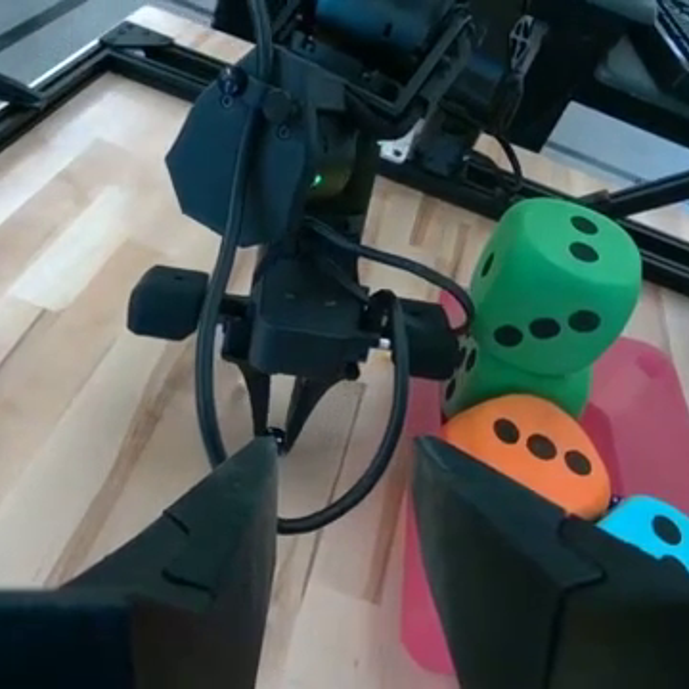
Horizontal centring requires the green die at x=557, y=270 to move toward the left.
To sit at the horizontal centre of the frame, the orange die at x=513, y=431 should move left.
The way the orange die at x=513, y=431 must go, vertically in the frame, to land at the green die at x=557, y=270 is up.
